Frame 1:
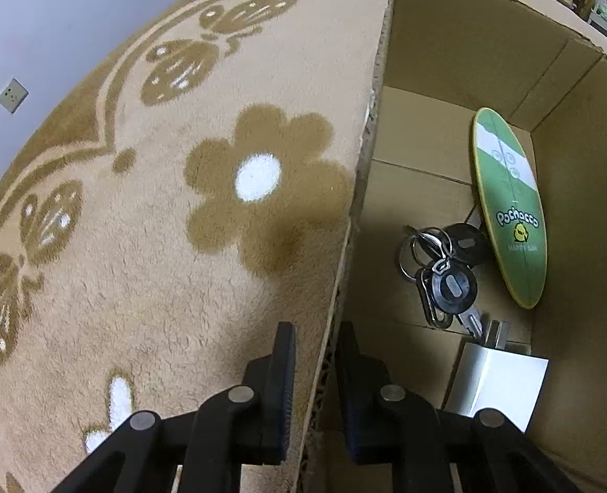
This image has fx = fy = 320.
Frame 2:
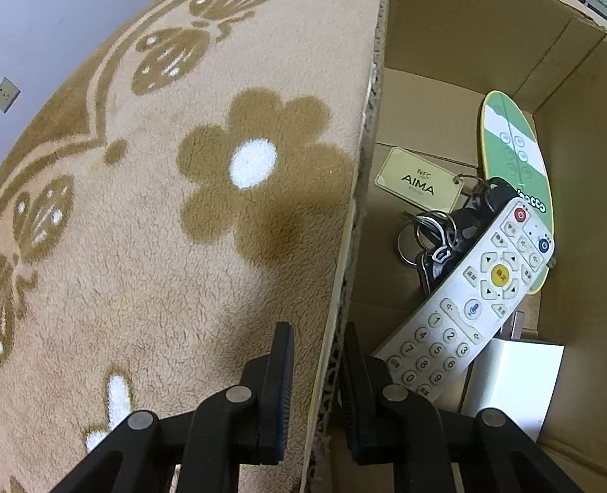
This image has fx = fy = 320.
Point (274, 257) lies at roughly 180 millimetres from the camera.
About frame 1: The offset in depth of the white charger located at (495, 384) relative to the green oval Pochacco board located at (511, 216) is -39 millimetres.
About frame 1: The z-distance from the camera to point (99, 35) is 300 millimetres.
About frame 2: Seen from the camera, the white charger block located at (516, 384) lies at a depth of 129 millimetres.
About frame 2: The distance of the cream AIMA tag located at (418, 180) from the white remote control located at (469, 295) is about 75 millimetres.
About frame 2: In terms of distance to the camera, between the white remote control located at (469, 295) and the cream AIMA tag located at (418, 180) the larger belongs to the cream AIMA tag.
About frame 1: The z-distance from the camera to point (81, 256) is 202 millimetres.
